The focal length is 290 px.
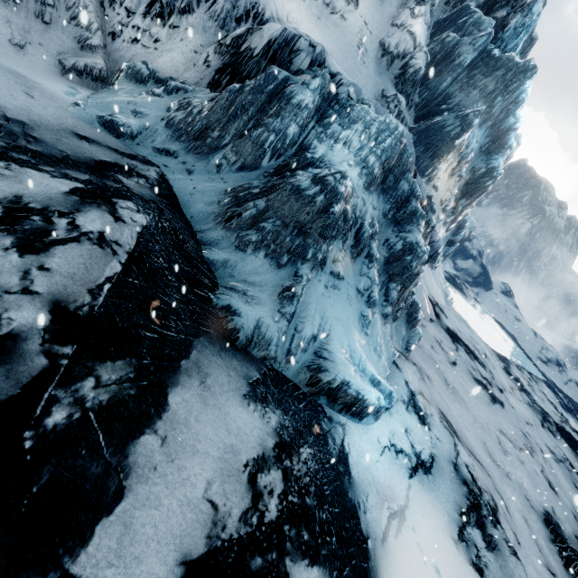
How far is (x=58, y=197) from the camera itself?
14.1ft

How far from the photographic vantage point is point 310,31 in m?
14.0

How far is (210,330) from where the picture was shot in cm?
523

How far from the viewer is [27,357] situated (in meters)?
3.12

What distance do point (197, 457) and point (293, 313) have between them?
11.4 feet

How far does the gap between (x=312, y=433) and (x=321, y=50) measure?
10.6 metres

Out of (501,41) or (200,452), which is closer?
(200,452)

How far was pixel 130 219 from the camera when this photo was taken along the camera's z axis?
4.62 metres

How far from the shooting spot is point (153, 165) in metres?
7.66

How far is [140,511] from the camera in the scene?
3.08m

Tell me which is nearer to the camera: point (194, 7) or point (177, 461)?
point (177, 461)

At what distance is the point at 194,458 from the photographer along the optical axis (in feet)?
12.1

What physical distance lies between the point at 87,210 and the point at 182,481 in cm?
396

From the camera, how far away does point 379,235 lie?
9.87 m

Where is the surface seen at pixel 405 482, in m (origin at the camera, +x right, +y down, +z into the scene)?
(2.72, 4.54, 6.78)

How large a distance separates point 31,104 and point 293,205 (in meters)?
6.27

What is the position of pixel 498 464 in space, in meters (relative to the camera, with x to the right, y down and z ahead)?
(7.51, 6.31, 10.38)

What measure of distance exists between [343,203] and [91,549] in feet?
25.3

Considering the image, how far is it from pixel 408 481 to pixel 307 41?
490 inches

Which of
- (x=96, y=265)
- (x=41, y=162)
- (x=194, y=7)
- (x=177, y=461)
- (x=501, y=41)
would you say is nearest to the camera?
(x=177, y=461)

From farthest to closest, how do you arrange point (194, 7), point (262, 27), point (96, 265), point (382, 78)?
point (382, 78) > point (194, 7) > point (262, 27) > point (96, 265)

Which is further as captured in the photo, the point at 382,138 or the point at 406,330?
the point at 406,330

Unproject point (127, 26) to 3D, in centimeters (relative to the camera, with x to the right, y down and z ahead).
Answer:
(-502, -816, 899)
